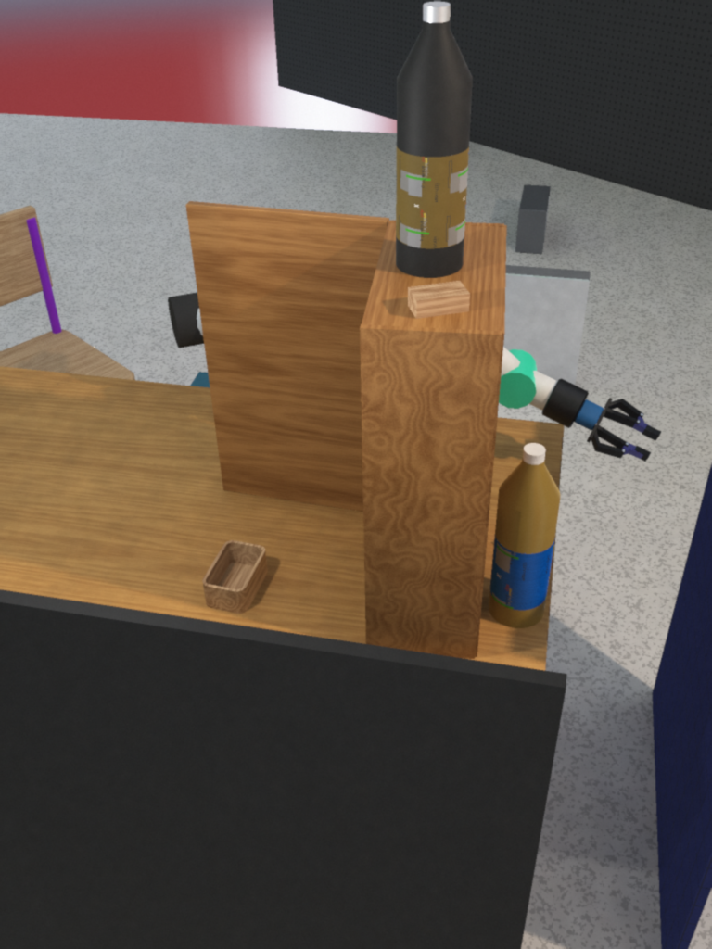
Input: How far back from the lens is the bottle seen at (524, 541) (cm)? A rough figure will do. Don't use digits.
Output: one hundred thirty-seven centimetres
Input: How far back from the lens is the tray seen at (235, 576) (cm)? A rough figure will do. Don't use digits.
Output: one hundred fifty-eight centimetres
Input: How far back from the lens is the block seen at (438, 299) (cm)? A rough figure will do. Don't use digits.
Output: one hundred thirteen centimetres
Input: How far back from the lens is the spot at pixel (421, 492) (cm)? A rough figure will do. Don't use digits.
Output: one hundred twenty-five centimetres
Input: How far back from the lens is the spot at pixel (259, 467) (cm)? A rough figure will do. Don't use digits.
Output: one hundred seventy-one centimetres
